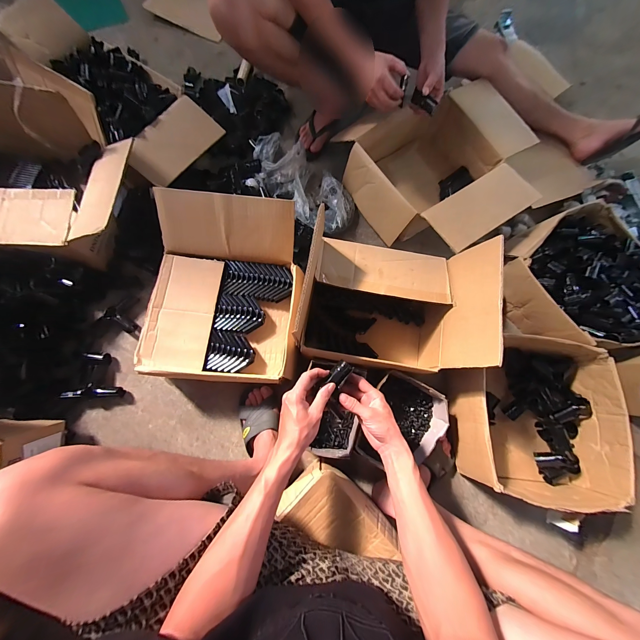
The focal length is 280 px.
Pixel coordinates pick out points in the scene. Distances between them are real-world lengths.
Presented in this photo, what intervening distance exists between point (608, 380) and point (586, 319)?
0.483ft

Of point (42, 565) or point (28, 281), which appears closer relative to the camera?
point (42, 565)

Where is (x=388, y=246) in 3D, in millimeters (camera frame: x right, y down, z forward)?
(196, -212, 799)

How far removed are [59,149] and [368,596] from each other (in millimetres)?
1122

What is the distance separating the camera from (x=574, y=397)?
67.1 centimetres

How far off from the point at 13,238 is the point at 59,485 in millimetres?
649

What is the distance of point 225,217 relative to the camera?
2.009 ft

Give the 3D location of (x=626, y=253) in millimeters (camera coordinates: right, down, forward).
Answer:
(766, -167, 694)

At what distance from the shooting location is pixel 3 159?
69.9 centimetres

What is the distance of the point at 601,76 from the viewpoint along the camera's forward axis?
39.93 inches

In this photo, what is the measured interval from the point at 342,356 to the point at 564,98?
1303 millimetres

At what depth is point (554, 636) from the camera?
343 millimetres

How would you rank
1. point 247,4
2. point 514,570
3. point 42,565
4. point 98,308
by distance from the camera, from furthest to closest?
point 98,308
point 247,4
point 514,570
point 42,565

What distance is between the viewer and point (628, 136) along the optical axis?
0.793 m

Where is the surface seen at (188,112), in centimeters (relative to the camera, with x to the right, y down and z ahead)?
(-36.7, -58.0, 77.3)

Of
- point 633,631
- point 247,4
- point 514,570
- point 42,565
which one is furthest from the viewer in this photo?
point 247,4

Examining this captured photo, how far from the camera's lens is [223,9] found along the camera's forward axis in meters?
0.582

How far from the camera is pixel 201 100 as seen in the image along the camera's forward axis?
2.843ft

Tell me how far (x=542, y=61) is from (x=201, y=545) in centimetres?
157.5

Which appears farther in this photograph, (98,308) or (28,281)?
(98,308)

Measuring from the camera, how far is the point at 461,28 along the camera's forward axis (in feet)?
2.479

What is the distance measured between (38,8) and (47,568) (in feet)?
4.169

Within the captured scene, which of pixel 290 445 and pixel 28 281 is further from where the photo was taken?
pixel 28 281
